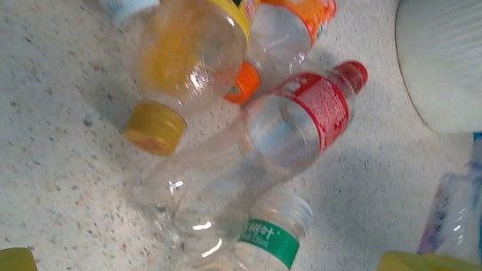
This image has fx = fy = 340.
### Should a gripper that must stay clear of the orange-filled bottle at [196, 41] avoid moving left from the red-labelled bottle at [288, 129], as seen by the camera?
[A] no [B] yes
[B]

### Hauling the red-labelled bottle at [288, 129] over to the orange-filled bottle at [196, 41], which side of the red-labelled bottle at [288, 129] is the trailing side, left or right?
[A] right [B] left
[A]

